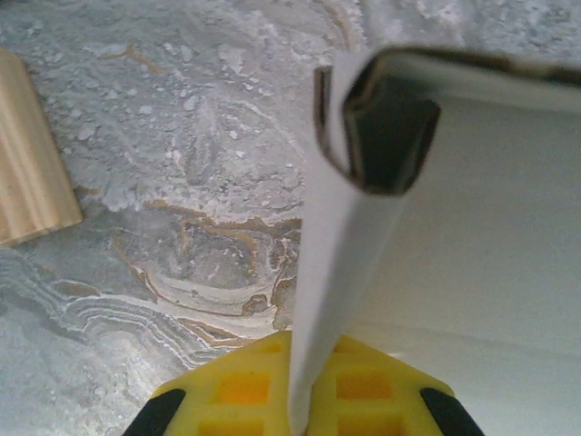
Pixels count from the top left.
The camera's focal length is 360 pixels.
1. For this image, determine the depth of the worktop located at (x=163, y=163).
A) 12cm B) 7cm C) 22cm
A)
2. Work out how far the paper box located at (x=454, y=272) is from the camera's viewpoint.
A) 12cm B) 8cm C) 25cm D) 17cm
A)
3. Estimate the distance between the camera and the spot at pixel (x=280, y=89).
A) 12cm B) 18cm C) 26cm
A)
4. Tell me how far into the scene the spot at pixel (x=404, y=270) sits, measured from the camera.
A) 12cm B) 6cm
A)
